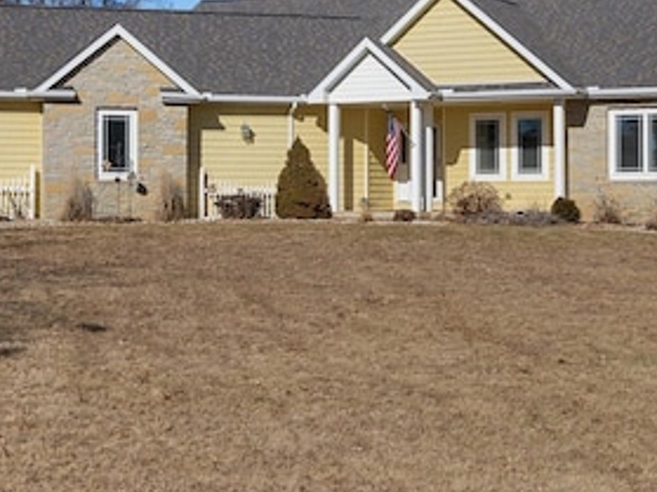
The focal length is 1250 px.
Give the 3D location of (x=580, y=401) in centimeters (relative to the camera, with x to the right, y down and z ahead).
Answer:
(232, 143, 1141)

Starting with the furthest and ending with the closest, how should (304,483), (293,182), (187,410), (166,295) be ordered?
(293,182), (166,295), (187,410), (304,483)

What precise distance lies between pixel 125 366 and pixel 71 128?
52.8 feet

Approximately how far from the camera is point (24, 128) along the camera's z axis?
92.5ft

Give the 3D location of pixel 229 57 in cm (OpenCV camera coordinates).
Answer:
(-235, -449, 2961)

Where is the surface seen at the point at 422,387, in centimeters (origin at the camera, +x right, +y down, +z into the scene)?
(89, 133, 1180)

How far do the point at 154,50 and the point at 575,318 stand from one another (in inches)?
654

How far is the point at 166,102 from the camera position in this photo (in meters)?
27.6

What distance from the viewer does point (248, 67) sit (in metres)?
29.3

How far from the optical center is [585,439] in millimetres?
10220

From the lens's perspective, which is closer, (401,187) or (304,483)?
(304,483)

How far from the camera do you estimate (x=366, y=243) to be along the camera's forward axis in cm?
2116

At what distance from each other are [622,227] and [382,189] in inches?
250

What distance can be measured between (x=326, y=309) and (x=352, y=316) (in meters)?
0.47

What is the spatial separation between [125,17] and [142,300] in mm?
17375

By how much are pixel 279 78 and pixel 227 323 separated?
15539 millimetres

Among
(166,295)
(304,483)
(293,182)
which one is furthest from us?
(293,182)

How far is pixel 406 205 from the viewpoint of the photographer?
28464 mm

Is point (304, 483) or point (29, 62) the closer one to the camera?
point (304, 483)

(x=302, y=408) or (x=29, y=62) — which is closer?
(x=302, y=408)

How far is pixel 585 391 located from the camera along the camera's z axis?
1175 centimetres

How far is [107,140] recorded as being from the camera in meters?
27.7

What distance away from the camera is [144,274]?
17357 mm
